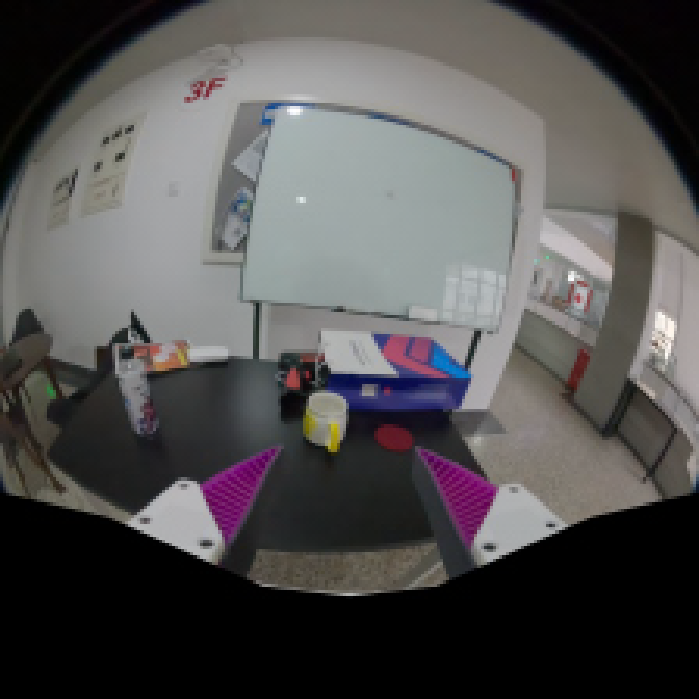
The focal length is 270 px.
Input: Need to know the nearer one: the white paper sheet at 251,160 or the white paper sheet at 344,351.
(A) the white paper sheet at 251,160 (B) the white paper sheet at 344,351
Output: (B)
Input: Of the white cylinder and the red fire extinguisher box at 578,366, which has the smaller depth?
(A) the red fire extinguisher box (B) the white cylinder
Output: (B)
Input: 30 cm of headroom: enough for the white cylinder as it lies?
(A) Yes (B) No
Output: (A)
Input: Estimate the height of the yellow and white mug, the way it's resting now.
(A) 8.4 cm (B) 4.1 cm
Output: (A)
